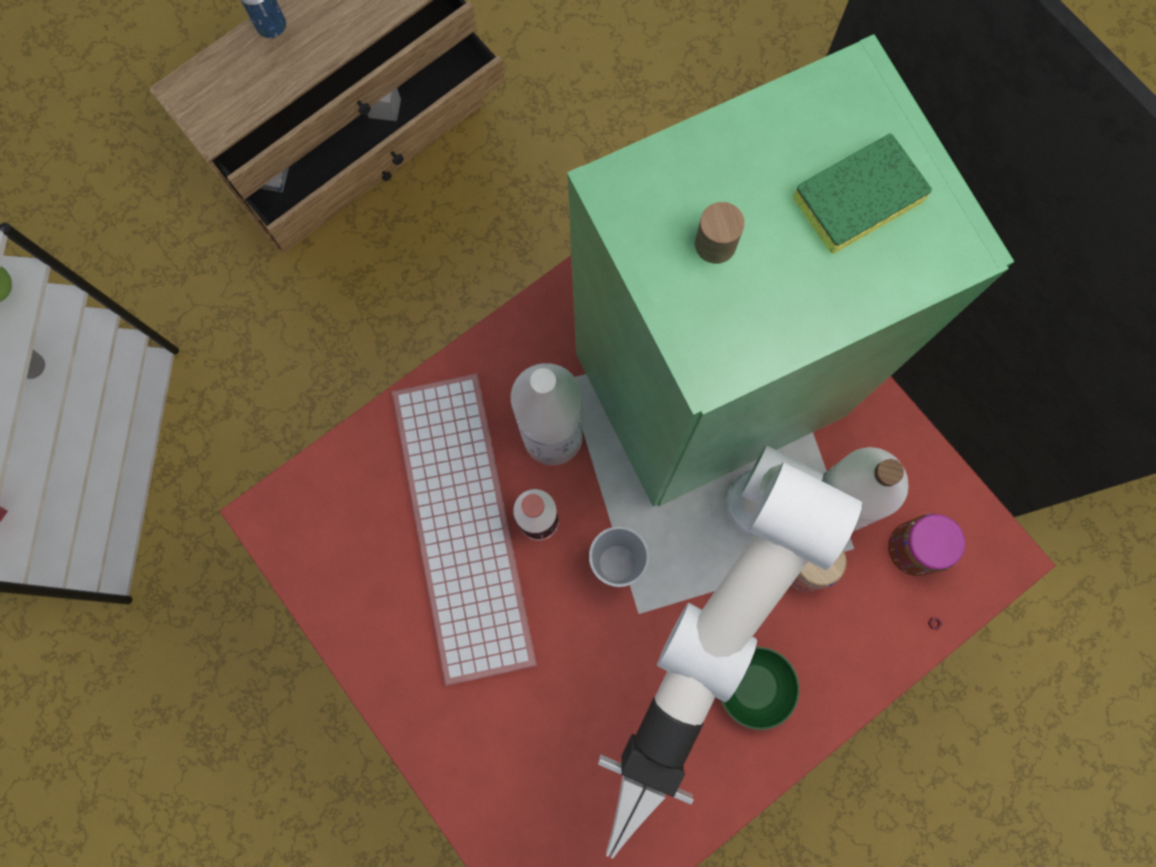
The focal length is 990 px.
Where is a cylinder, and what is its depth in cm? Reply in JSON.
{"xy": [719, 232], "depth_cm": 85.8}
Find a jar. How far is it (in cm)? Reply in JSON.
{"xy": [926, 544], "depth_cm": 132.9}
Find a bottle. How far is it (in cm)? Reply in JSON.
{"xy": [536, 514], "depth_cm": 128.2}
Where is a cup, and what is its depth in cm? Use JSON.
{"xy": [618, 556], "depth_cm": 142.6}
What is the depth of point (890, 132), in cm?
92.9
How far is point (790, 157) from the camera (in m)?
0.925
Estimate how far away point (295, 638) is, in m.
2.336
